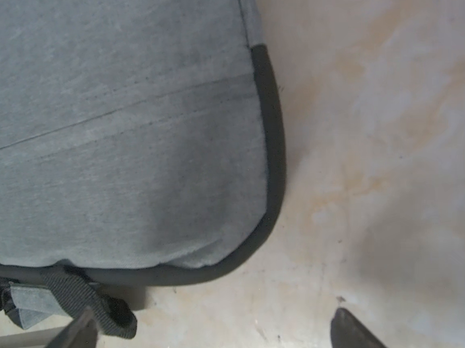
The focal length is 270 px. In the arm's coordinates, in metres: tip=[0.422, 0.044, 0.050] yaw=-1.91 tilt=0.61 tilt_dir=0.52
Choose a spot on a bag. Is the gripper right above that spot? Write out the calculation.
Bag: at (67, 94)
Spot straight below the gripper: (253, 264)
Error right in the image ≈ -0.078 m
Error up in the image ≈ 0.075 m
Image right, in the arm's axes = (cos(yaw), sin(yaw)) = (cos(-1.91), sin(-1.91)) = (-0.333, -0.943)
Image up, in the arm's axes = (-sin(yaw), cos(yaw)) = (0.943, -0.333)
Move = error right × image right + error up × image up = -0.078 × (-0.333, -0.943) + 0.075 × (0.943, -0.333) = (0.097, 0.049) m
Goal = tip + move = (0.422, 0.044) + (0.097, 0.049) = (0.519, 0.093) m
Length of the move = √(0.097² + 0.049²) = 0.109 m
Lined up (within 0.02 m)? 0.109 ≥ 0.02, so no
